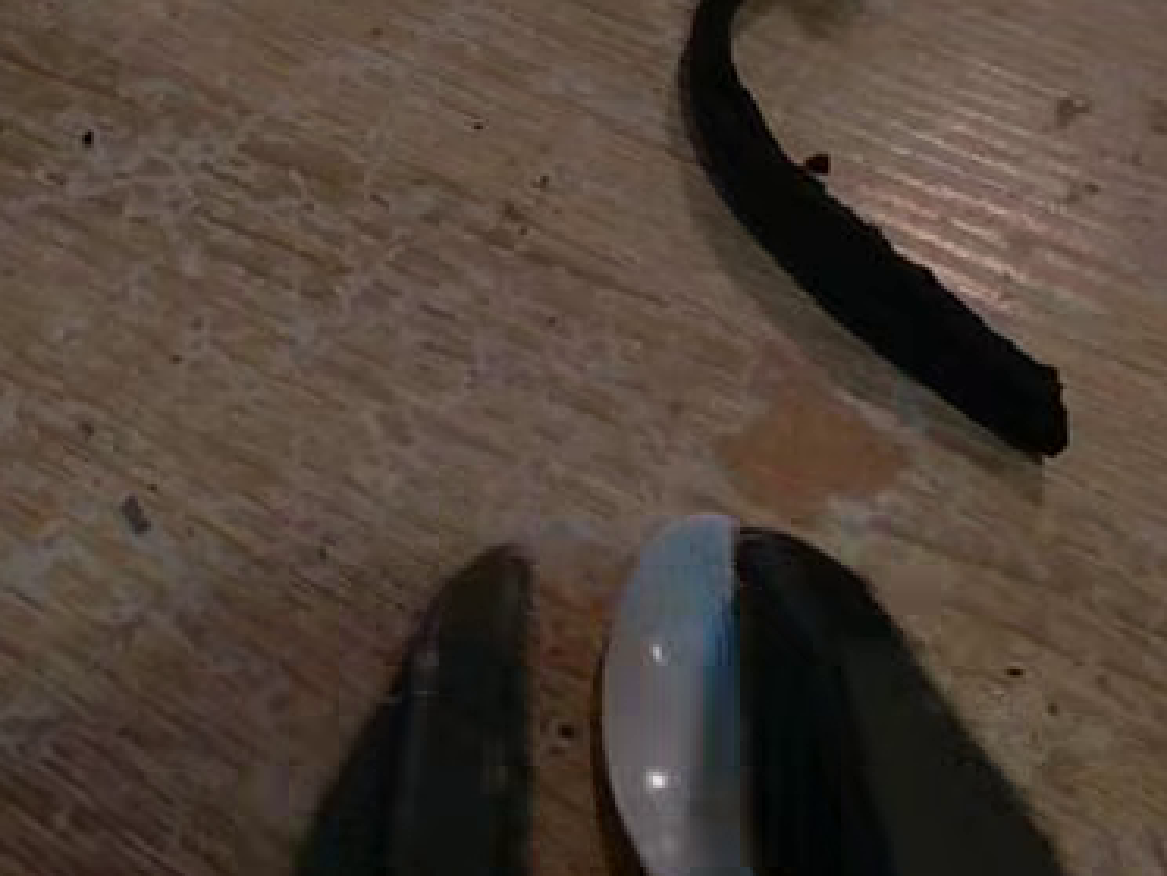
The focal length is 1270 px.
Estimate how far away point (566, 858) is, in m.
0.102
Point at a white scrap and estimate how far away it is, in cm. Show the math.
Position in the image: (669, 733)
Edge pixels: (600, 743), (743, 730)
Apparent size = √((743 - 600)² + (743 - 730)²) = 144 px
True size ≈ 1.1 cm
Distance from the camera = focal length × true size / apparent size = 1270 × 1.1 / 144 = 9.7 cm
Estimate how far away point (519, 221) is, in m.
0.137
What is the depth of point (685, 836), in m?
0.095
